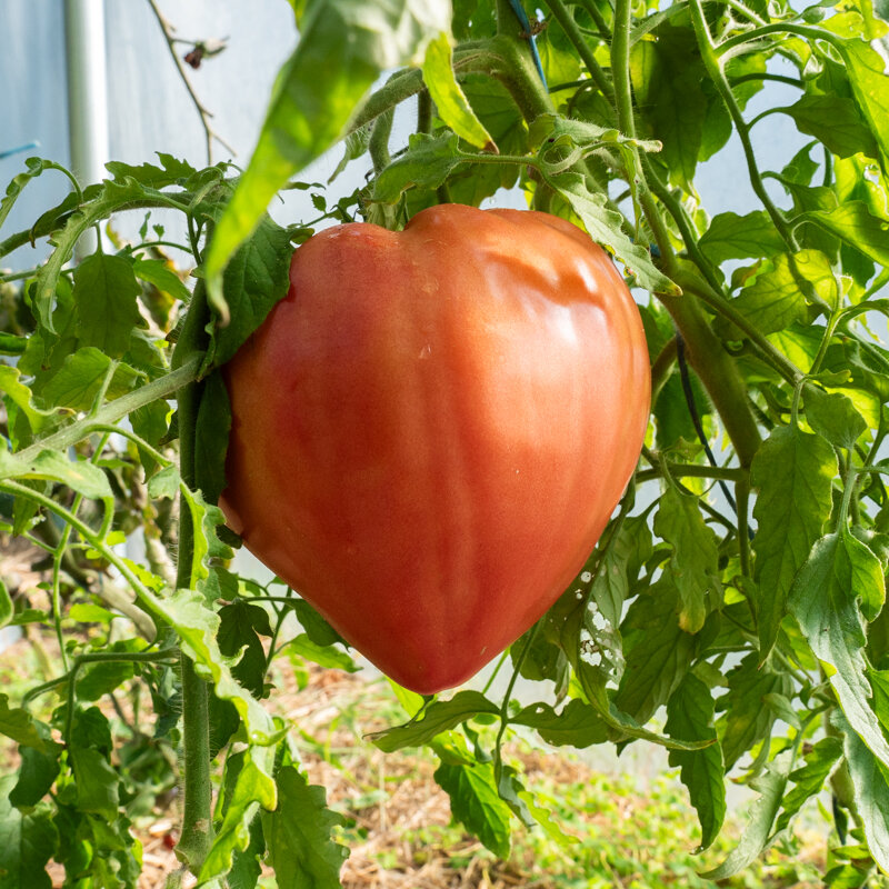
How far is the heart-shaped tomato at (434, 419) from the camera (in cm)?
24.8
